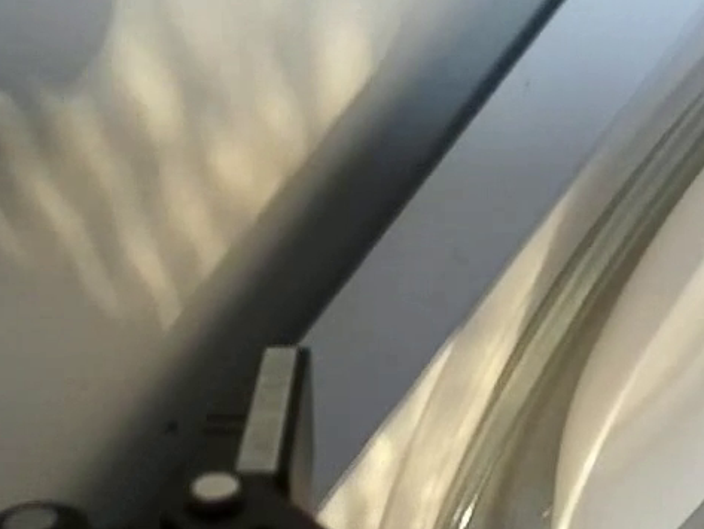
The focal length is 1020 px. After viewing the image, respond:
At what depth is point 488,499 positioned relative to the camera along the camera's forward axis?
23.5cm

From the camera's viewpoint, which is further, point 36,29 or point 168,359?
point 168,359

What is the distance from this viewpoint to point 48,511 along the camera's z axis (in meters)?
0.111

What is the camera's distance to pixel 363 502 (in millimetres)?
207

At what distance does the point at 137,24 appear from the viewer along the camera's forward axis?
0.521 ft

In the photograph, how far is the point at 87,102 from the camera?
15.9 cm

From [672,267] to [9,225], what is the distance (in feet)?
0.446

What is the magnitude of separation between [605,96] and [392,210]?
0.056 meters

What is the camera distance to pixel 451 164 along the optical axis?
0.701 feet

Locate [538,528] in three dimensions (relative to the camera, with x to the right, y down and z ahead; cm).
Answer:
(4.6, 6.5, 25.2)

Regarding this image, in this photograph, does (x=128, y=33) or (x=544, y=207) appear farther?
(x=544, y=207)

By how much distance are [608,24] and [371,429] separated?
0.318ft

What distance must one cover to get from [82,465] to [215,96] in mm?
81

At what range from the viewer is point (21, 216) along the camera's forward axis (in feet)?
0.533

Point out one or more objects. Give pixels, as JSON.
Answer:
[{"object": "glass turntable", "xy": [578, 313]}]

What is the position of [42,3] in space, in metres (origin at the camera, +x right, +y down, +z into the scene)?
(-0.043, -0.037, 0.145)

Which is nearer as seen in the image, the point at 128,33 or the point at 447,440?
the point at 128,33

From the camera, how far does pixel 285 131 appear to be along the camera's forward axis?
0.644ft
